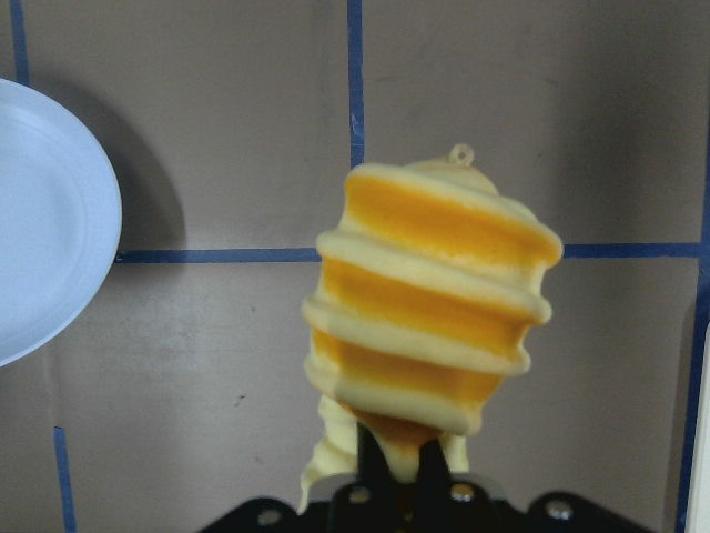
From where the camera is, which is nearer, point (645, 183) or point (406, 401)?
point (406, 401)

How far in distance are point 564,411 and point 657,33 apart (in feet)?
0.867

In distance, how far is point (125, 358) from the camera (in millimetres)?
399

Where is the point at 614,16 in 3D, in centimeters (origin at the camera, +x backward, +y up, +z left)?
(-33.3, 16.2, -16.6)

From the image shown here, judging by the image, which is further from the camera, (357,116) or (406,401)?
(357,116)

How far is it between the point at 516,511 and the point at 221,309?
30.5 cm

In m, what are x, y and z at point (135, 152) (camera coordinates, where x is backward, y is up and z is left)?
(-0.373, 0.082, 0.160)

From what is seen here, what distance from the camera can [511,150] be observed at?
35.1cm

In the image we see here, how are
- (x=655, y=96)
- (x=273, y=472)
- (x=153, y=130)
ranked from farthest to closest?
(x=273, y=472) → (x=153, y=130) → (x=655, y=96)

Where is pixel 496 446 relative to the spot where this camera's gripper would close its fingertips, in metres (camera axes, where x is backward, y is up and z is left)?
(-0.226, -0.077, -0.092)

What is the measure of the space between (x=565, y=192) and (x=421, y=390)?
26.1 centimetres

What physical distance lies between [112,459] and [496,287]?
0.391m

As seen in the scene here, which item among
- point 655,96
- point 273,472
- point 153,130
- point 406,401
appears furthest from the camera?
point 273,472

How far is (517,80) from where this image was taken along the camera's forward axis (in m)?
0.344

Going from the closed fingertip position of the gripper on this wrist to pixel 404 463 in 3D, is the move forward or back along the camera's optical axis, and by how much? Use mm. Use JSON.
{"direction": "back", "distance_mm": 20}

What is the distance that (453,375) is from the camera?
14.0cm

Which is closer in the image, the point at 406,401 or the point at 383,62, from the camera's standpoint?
the point at 406,401

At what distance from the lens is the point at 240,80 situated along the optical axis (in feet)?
1.176

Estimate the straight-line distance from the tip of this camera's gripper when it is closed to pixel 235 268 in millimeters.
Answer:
249

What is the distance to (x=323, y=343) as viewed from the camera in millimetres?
145

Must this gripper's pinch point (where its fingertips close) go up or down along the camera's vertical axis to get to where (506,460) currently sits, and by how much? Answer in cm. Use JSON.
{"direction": "down", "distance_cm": 8.8}

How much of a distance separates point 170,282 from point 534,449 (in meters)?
0.298

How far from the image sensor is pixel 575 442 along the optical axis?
380 mm

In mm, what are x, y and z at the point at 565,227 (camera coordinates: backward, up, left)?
(-356, 27, -143)

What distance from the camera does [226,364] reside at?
393mm

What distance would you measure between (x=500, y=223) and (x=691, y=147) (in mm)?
281

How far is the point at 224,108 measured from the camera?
14.26 inches
